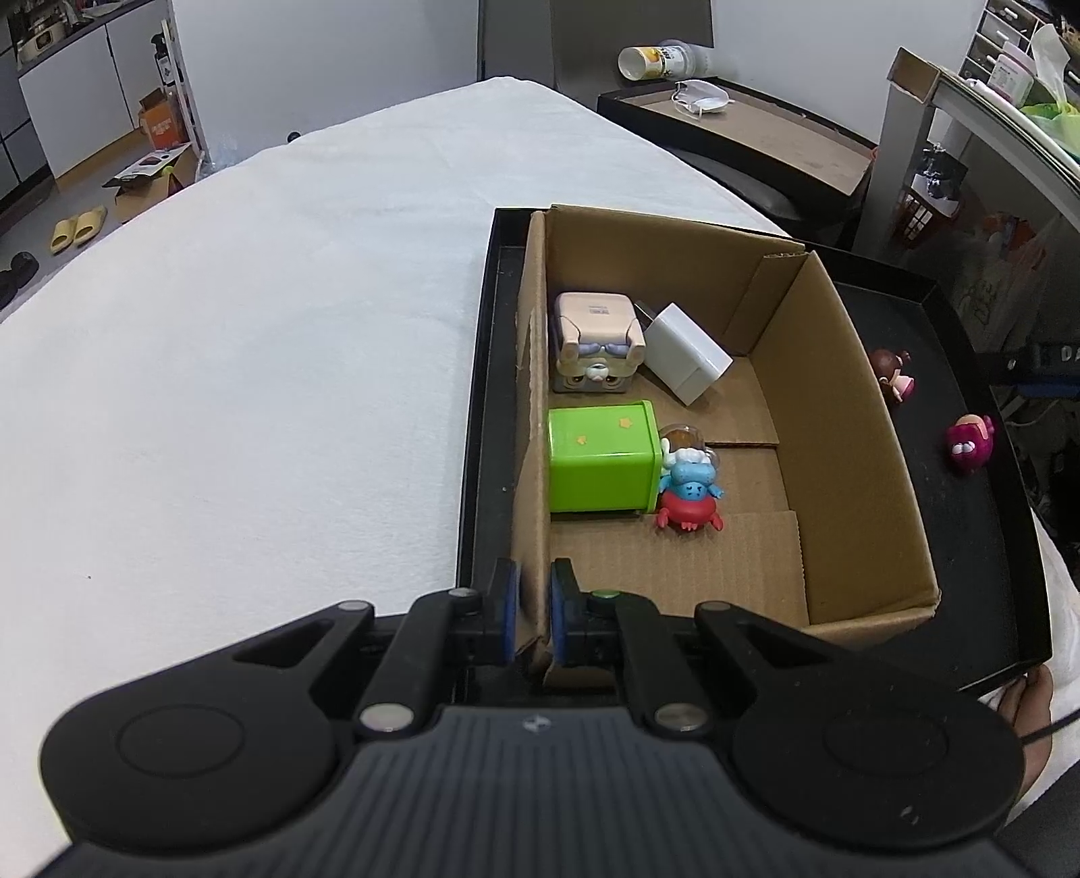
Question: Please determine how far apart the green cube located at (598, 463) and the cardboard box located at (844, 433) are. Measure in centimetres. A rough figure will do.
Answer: Best guess: 12 centimetres.

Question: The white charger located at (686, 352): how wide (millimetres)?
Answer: 46 millimetres or so.

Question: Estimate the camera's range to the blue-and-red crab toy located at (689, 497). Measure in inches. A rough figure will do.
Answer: Approximately 9 inches.

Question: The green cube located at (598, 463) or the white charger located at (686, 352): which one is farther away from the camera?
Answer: The white charger, by depth.

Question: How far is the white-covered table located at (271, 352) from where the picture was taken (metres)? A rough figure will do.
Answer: Close to 0.30 metres.

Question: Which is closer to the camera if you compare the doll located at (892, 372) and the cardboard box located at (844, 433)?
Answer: The cardboard box is the nearer one.

